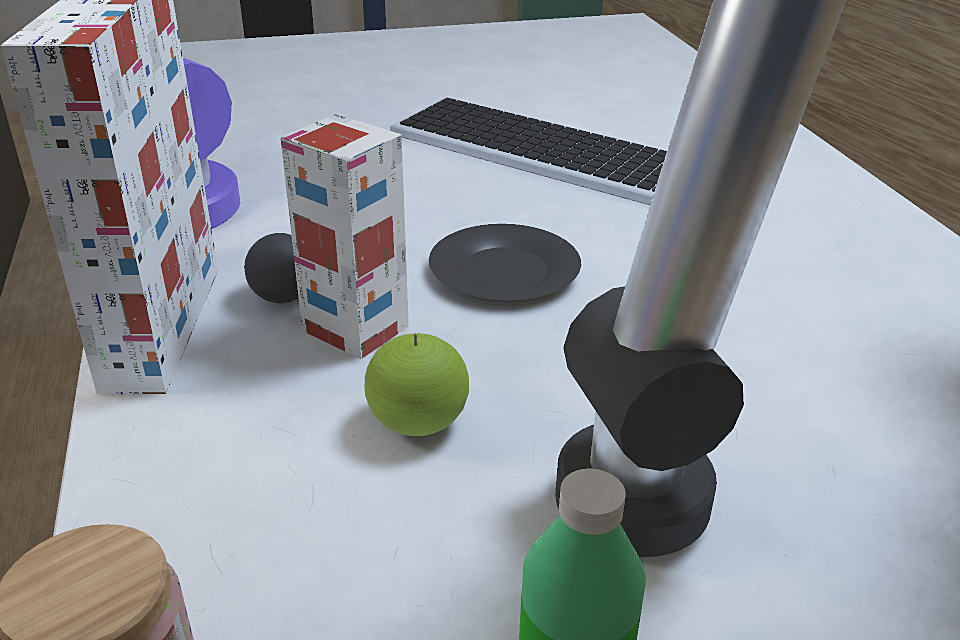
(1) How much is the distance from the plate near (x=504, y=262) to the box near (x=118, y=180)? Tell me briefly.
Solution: Looks like 407 mm.
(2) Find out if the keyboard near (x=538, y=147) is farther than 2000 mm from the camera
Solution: No
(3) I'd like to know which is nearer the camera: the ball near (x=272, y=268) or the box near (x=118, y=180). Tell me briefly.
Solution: Going with the box.
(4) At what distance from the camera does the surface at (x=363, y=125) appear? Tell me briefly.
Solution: Somewhere near 773 mm.
